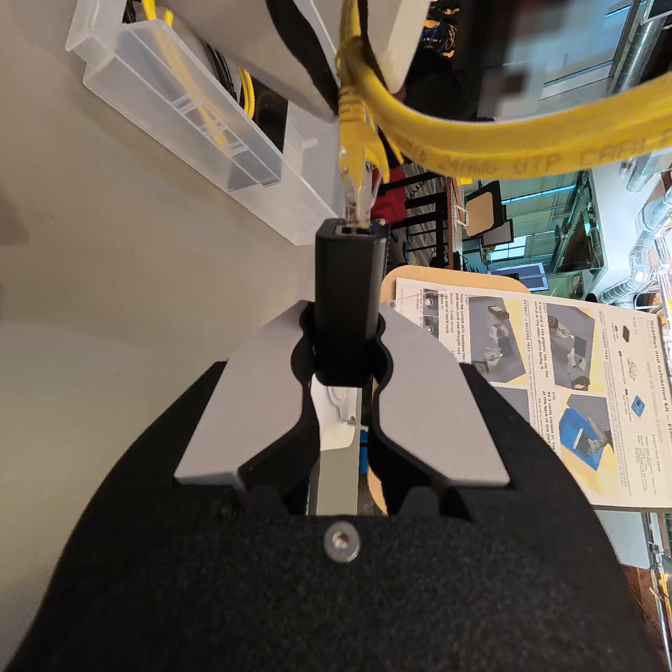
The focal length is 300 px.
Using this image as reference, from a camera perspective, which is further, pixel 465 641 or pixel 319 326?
pixel 319 326

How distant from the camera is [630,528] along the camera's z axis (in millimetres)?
4138

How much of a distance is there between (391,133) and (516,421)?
0.265ft

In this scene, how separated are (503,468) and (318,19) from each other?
47.8 cm

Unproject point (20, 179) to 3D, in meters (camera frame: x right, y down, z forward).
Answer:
(-0.197, -0.099, 0.194)

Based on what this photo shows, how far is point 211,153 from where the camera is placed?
0.284 meters

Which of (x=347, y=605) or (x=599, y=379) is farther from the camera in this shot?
(x=599, y=379)

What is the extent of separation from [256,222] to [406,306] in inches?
9.00

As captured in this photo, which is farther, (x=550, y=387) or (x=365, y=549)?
(x=550, y=387)

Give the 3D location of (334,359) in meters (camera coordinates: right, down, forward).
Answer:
(0.000, 0.008, 0.105)

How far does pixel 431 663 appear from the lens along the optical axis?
3.8 centimetres

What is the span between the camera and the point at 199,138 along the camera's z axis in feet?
0.875

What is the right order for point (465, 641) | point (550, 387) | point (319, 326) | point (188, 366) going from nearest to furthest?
1. point (465, 641)
2. point (319, 326)
3. point (188, 366)
4. point (550, 387)

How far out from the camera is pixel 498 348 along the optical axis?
0.423 meters

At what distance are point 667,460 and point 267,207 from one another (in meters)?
0.639

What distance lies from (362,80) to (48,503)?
28.4 cm

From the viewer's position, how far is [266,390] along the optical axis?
0.273 ft

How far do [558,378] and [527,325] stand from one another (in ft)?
0.274

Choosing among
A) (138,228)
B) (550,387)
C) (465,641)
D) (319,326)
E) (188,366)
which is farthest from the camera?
(550,387)

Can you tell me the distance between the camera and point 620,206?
14.380 ft

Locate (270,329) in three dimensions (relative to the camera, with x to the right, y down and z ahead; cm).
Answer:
(-2.3, -0.3, 10.7)

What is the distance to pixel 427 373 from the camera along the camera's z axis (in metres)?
0.089

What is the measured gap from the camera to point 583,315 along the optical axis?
446 mm
